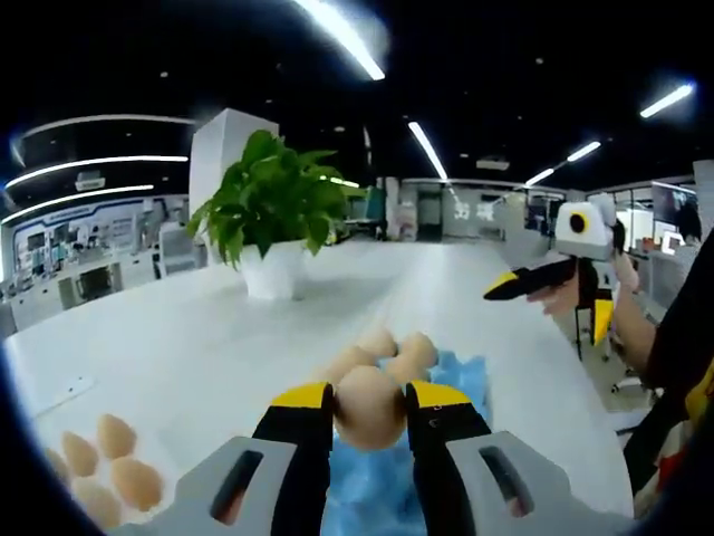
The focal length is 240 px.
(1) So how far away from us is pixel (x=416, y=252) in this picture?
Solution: 1144 millimetres
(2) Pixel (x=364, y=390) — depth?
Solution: 101 millimetres
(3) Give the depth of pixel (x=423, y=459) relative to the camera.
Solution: 54 millimetres
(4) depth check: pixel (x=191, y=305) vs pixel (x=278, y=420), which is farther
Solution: pixel (x=191, y=305)
